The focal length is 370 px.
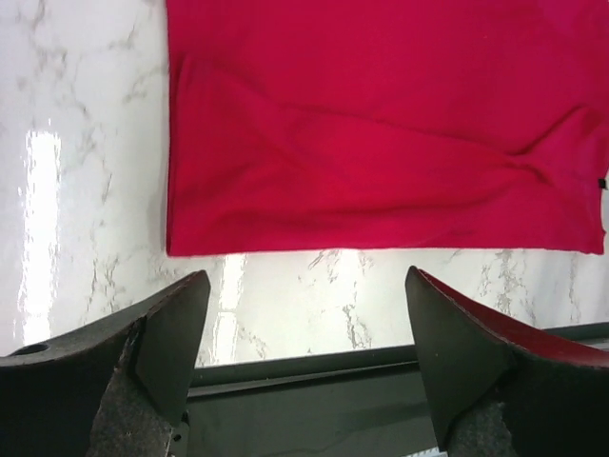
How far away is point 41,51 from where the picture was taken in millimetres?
231

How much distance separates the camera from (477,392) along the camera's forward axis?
8.5cm

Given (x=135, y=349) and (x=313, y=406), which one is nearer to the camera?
(x=135, y=349)

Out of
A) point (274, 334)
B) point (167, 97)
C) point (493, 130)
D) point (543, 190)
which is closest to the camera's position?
point (167, 97)

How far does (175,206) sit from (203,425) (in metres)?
0.197

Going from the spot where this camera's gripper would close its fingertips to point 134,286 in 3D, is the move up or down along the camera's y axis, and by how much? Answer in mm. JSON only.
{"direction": "down", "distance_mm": 24}

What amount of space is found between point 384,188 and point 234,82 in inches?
6.82

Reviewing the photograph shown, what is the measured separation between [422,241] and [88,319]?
12.61 inches

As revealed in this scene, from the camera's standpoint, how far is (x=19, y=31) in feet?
0.737

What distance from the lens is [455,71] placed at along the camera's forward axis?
1.252 ft

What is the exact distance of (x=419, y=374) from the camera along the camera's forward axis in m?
0.447

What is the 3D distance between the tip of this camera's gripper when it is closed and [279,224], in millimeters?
181

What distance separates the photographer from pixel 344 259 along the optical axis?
36.7cm

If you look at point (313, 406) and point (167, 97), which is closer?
point (167, 97)

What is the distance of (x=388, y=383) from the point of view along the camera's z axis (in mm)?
426

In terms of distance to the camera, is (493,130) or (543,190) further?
(543,190)

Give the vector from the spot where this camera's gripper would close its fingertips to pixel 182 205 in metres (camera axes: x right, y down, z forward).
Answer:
(-0.096, -0.038, 0.137)

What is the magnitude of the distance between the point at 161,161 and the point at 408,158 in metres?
0.234

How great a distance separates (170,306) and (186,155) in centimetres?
19.8

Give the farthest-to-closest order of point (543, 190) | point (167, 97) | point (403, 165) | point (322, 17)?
1. point (543, 190)
2. point (403, 165)
3. point (322, 17)
4. point (167, 97)

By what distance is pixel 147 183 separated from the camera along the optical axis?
273mm

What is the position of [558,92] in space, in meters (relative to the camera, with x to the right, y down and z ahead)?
(0.314, -0.174, 0.466)

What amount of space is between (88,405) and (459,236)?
0.426m

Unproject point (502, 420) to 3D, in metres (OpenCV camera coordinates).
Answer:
(0.039, 0.038, 0.074)

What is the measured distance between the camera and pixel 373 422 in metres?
0.423

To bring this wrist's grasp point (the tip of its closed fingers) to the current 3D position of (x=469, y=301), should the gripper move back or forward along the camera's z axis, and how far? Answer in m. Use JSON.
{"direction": "back", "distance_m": 0.047}

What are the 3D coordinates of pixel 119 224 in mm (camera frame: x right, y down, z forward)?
(-139, -4, 270)
